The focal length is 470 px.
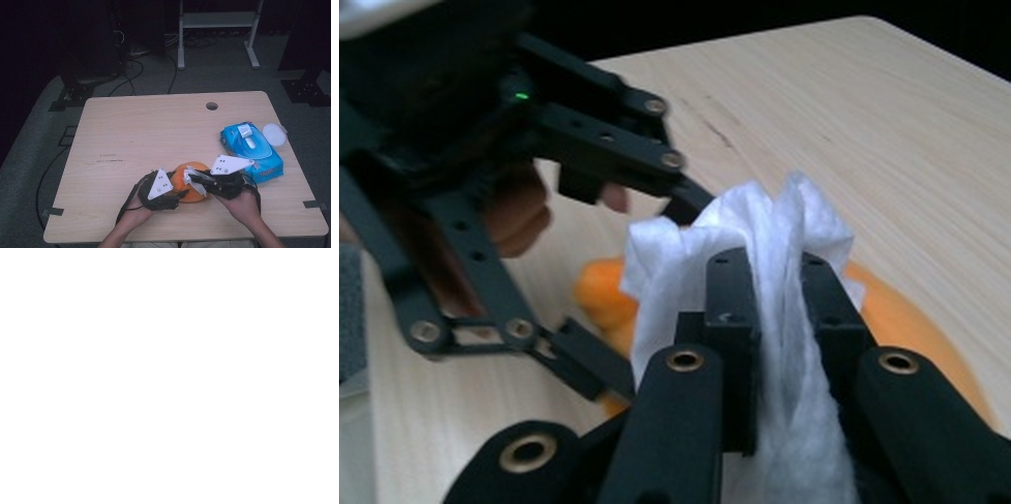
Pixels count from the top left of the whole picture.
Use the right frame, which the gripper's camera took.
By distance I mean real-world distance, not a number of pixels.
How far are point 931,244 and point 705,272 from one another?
0.252 m

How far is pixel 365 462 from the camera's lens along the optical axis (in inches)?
11.10

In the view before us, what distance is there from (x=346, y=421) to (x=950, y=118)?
1.696 ft

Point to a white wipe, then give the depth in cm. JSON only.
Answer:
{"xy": [779, 317], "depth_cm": 8.6}

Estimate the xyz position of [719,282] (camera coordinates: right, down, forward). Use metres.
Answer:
(0.009, 0.006, 0.087)

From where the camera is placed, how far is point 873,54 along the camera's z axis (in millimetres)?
510

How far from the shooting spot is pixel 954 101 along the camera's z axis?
0.432 meters

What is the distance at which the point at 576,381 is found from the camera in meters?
0.127

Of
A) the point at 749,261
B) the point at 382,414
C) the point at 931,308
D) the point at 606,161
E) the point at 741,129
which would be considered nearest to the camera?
the point at 749,261

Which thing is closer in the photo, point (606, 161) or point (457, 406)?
point (606, 161)

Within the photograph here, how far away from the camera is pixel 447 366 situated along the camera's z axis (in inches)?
9.66

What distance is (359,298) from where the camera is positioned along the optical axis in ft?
3.737

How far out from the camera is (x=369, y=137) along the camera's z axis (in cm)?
13.5

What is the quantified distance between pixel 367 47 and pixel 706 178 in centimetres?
25.5

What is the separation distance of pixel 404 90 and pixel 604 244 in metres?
0.184

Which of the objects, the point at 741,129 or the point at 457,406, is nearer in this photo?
the point at 457,406

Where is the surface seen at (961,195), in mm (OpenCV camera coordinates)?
(216, -43, 330)

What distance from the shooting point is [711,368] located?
6.7 centimetres
